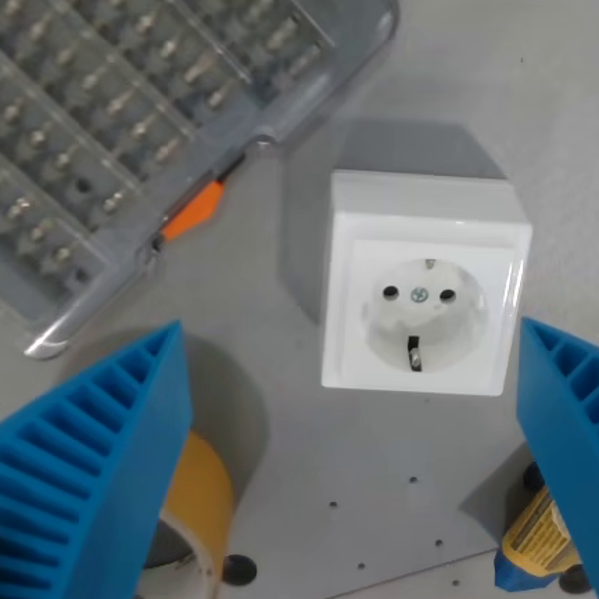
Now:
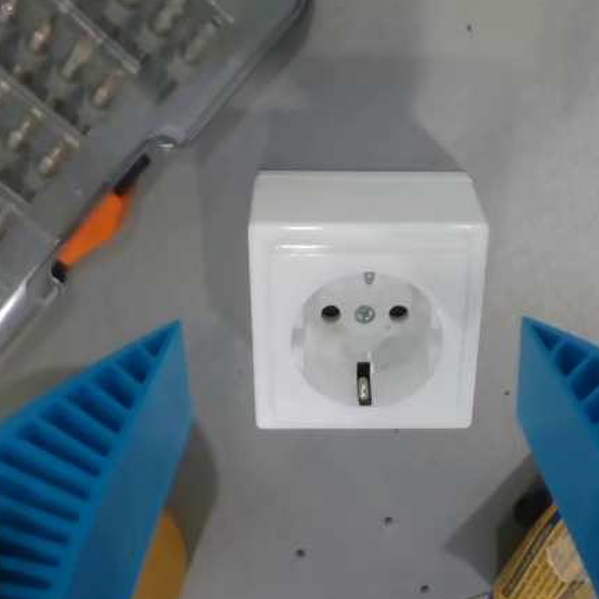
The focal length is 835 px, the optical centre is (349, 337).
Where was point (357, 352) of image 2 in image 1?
[410, 327]
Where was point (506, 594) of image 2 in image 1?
[515, 546]
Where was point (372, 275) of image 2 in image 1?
[433, 261]
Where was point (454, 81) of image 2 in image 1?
[505, 103]
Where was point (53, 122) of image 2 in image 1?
[172, 117]
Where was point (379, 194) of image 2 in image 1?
[439, 195]
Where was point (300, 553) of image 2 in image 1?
[332, 505]
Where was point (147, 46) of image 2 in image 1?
[257, 60]
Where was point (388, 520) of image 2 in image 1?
[413, 480]
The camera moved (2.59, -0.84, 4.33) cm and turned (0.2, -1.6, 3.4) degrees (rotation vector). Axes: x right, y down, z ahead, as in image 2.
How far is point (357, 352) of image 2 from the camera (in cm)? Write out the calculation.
In image 1: (410, 327)
Lens distortion: small
Without the rotation = (410, 327) rotated by (-0.2, 1.6, -3.4) degrees = (433, 326)
Shift in x = 433 - 357 = 76 px
Pixels from centre = 433 - 349 = 84 px
Depth = (focal length * move right - pixels from centre * move ahead) / shift = (835 * 2.59 - 84 * 4.33) / 76 = (2162.65 - 363.72) / 76 = 1798.93 / 76 = 23.7 cm
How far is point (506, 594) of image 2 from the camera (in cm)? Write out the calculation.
In image 1: (515, 546)
Lens distortion: small
Without the rotation = (515, 546) rotated by (-0.2, 1.6, -3.4) degrees = (552, 539)
Shift in y = 539 - 594 = -55 px
Pixels from centre = 539 - 337 = 202 px
Depth = (focal length * move down - pixels from centre * move ahead) / shift = (835 * (-0.84) - 202 * 4.33) / (-55) = (-701.4 - 874.66) / (-55) = -1576.06 / (-55) = 28.7 cm
